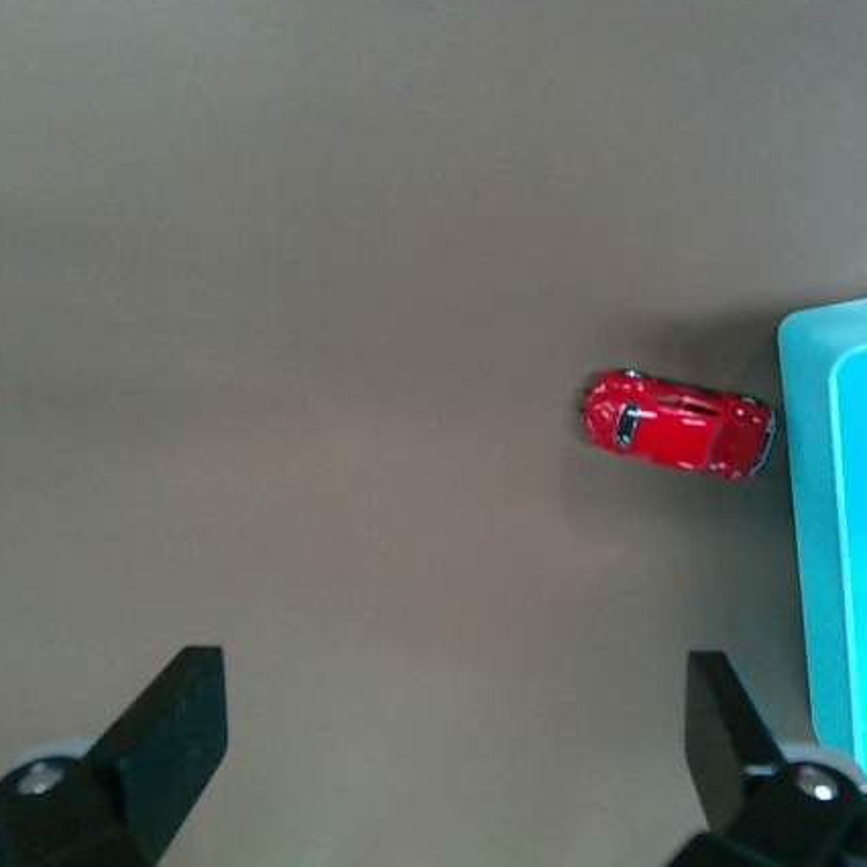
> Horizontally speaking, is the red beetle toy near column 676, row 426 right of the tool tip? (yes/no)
yes
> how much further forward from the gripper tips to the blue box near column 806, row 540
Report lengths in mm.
282 millimeters
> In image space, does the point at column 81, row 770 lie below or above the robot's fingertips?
below
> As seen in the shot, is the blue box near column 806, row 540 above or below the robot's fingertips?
above
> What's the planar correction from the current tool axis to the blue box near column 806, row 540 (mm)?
right: 181 millimeters / down: 65 millimeters
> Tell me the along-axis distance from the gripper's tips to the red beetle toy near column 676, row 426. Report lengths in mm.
268 millimeters
